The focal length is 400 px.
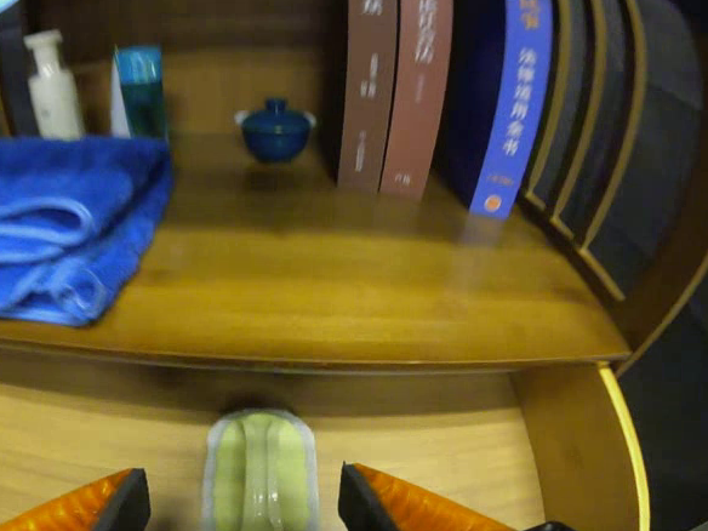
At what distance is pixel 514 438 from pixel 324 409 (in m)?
0.16

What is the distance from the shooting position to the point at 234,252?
24.2cm

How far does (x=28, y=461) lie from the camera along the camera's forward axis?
0.17 m

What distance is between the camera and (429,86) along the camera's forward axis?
0.902 feet

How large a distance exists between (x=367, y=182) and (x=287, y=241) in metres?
0.11

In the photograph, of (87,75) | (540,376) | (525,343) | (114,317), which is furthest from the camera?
(87,75)

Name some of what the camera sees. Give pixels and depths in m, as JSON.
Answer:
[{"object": "white bottle", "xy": [53, 86], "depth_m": 0.242}, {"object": "small blue lidded cup", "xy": [275, 131], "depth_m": 0.326}, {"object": "countertop", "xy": [308, 283], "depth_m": 0.229}, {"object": "wooden drawer", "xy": [29, 440], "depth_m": 0.187}, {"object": "teal box", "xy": [141, 91], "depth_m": 0.268}, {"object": "folded blue towel", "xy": [23, 228], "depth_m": 0.157}]

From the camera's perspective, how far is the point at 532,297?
0.25 metres

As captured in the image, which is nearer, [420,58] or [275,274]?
[275,274]

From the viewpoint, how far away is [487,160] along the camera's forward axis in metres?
0.31

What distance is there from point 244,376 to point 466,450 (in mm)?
184

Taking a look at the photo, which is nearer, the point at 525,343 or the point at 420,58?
the point at 525,343

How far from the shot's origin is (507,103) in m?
0.27

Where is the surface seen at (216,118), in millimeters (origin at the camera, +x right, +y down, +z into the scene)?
(-144, -198, 408)

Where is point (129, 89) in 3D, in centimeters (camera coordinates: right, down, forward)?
(-17.1, -17.8, 26.4)

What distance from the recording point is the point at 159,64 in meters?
0.26

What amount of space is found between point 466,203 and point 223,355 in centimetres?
26.0

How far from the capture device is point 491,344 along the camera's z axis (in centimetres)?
21.2
